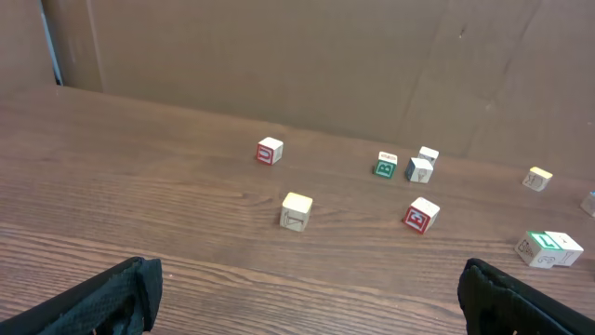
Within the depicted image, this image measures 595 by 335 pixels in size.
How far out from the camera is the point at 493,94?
559mm

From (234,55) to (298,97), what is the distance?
0.150 m

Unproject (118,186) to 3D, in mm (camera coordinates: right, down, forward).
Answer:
(-225, 23, 375)

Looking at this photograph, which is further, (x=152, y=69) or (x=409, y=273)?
(x=152, y=69)

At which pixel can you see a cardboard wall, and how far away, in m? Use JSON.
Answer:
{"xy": [280, 56], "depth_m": 0.580}

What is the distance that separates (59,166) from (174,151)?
0.474 feet

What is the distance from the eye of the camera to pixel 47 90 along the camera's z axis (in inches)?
23.36

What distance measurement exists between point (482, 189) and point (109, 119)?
2.173 ft

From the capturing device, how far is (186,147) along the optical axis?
1.592 feet

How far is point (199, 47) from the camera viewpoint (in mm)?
597

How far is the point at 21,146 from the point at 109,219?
220 mm

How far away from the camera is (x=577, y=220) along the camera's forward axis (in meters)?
0.476

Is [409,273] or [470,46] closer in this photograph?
[409,273]

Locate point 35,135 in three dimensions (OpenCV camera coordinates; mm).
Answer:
(-393, -49, 447)

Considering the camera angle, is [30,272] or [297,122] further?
[297,122]

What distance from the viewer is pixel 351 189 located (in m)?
0.453

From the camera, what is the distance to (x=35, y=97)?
1.836 feet

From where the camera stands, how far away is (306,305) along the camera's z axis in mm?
274
